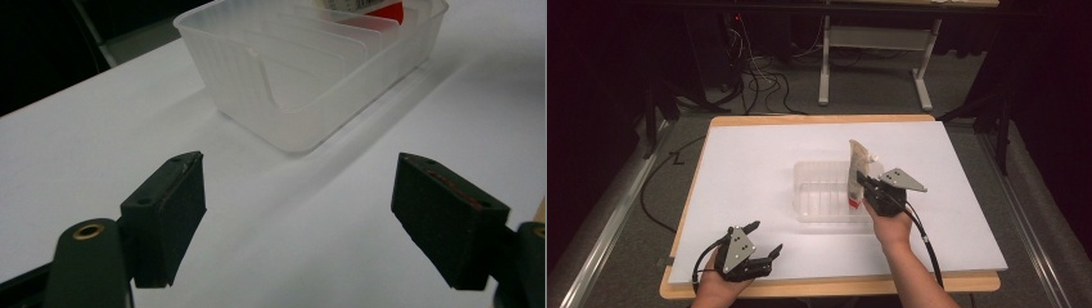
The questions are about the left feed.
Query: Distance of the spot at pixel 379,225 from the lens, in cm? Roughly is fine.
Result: 17 cm.
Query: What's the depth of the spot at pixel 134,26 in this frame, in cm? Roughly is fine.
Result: 150 cm.
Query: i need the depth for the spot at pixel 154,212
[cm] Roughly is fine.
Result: 7 cm.
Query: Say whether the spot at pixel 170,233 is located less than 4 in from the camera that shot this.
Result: Yes.
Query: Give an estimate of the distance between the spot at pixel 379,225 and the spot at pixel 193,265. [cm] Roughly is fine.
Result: 12 cm.
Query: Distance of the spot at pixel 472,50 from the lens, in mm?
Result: 297 mm.
